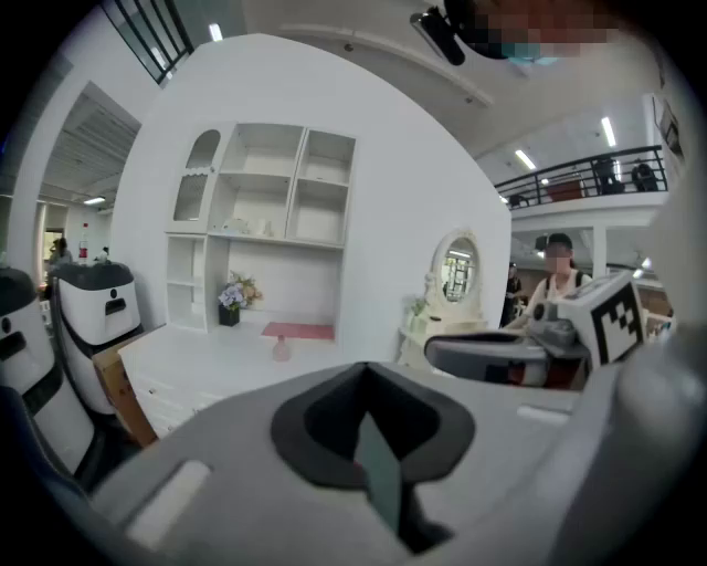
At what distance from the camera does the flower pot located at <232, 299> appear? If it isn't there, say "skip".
29.3 in
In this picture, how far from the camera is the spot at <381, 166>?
41.1 in
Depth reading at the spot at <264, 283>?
37.6 in
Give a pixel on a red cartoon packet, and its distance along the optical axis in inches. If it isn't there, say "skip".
skip
